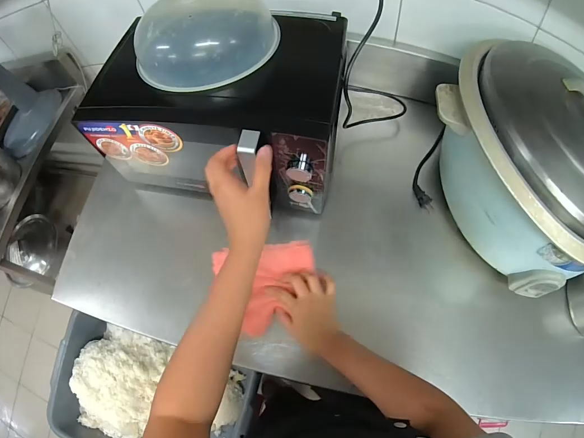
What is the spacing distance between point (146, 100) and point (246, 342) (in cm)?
45.6

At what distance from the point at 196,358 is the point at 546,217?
0.488 meters

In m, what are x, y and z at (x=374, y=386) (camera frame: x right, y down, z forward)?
(0.124, 0.228, 0.432)

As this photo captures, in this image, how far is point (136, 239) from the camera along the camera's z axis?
0.657 m

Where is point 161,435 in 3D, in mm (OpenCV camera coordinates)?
(-132, 230, 294)

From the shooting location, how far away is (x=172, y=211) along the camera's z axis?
69.7cm

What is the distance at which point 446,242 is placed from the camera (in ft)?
2.068

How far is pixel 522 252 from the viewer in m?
0.470

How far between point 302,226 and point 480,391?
1.561 feet

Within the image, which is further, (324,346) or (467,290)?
(467,290)

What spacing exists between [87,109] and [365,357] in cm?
60.1

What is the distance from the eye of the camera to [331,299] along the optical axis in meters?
0.554

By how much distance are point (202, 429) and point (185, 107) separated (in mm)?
494

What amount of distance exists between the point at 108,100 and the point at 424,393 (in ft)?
2.167

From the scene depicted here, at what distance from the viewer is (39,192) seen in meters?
1.395

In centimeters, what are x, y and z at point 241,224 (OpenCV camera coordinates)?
(-5.9, 0.7, 40.2)

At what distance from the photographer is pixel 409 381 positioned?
0.416 metres

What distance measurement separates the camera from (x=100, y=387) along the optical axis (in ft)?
2.065

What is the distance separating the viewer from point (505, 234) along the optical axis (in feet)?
1.566
